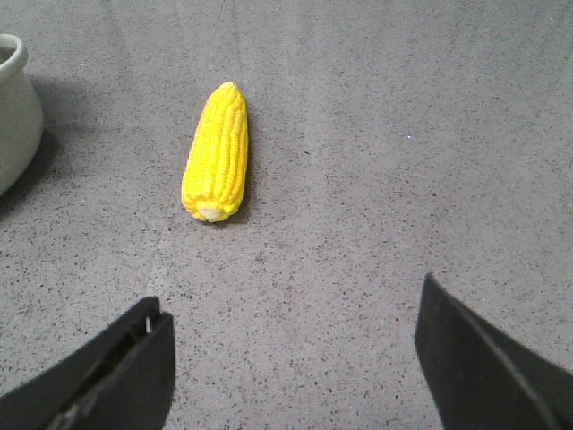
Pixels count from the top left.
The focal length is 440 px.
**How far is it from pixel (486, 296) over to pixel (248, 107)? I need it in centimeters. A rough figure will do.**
Best guess: 31 centimeters.

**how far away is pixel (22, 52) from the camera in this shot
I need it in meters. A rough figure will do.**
0.34 meters, roughly.

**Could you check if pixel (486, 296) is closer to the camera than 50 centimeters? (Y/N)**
Y

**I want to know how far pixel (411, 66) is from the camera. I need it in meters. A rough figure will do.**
Roughly 0.54 meters from the viewpoint.

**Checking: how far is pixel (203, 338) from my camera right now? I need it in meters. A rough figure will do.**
It's 0.31 meters away.

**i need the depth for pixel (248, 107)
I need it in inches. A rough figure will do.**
Looks like 20 inches.

